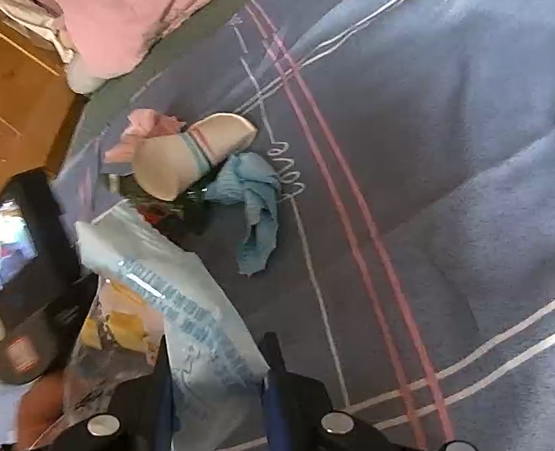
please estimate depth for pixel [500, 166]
20.0 centimeters
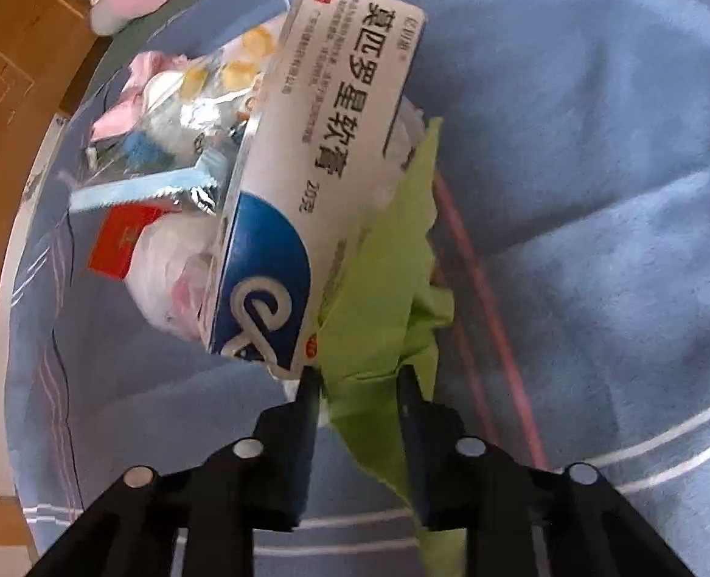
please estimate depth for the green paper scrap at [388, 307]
11.0 centimeters
